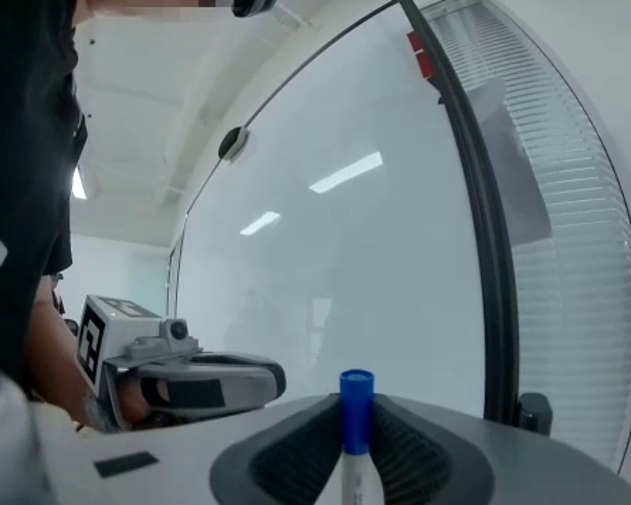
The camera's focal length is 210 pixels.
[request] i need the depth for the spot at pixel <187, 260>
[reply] 34.1 inches
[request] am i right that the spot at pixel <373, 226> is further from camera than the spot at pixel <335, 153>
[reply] Nope
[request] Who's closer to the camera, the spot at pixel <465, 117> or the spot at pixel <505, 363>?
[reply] The spot at pixel <505, 363>
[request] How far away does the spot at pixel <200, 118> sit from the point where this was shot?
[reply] 102.3 inches
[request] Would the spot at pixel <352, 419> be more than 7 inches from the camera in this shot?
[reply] Nope
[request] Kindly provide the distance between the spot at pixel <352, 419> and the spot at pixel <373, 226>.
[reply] 6.1 inches
